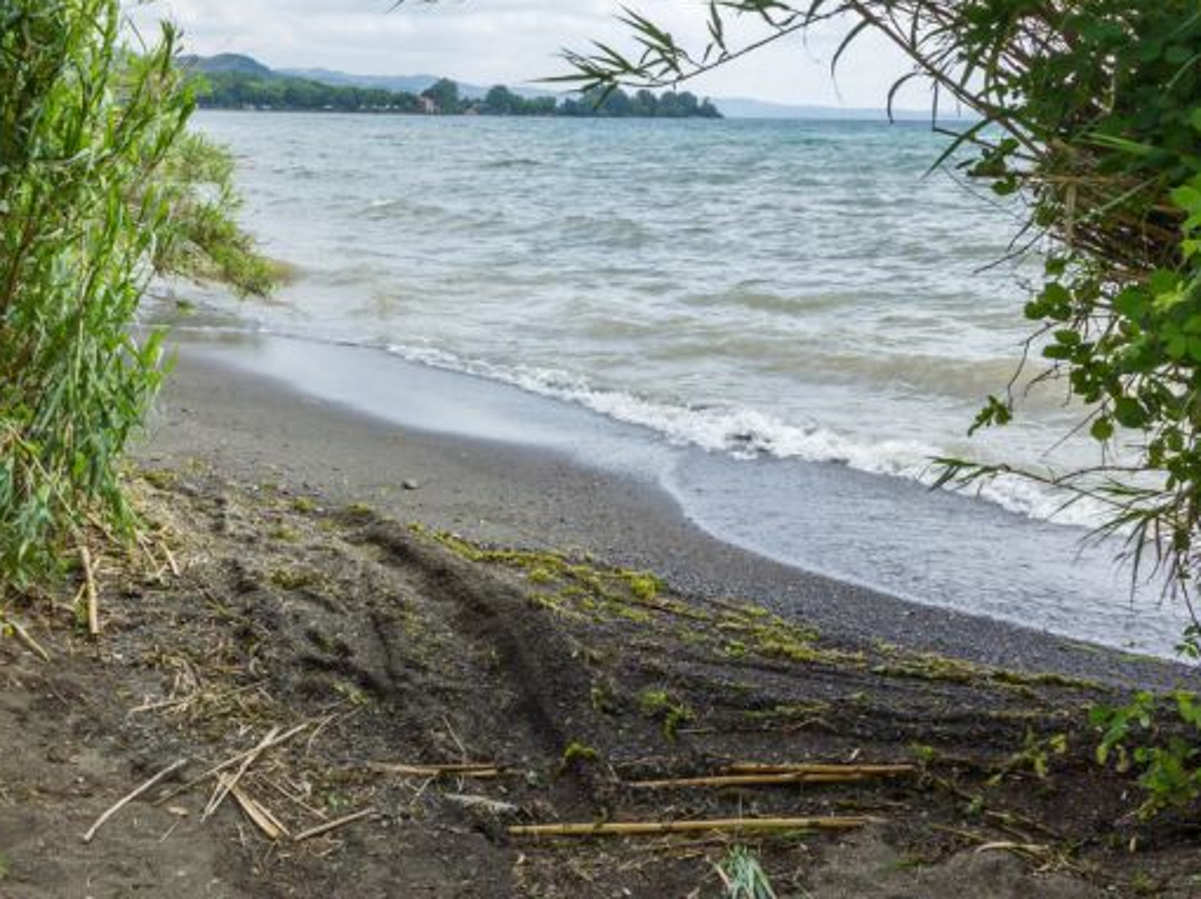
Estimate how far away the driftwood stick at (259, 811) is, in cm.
305.1
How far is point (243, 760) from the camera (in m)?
3.290
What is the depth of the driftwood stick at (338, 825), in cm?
306.1
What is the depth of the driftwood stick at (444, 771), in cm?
328.9
